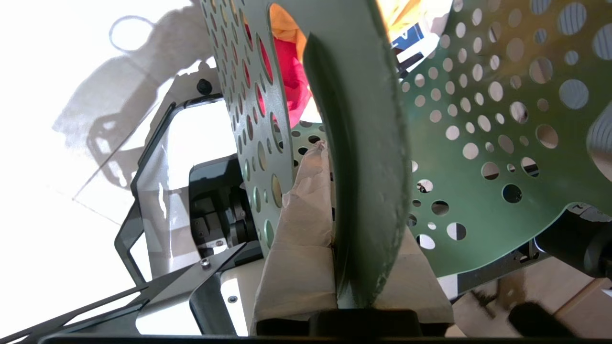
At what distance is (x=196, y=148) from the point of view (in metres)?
0.518

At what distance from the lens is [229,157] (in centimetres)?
54.5

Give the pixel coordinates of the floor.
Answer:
[57, 249]

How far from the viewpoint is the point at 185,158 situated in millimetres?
520
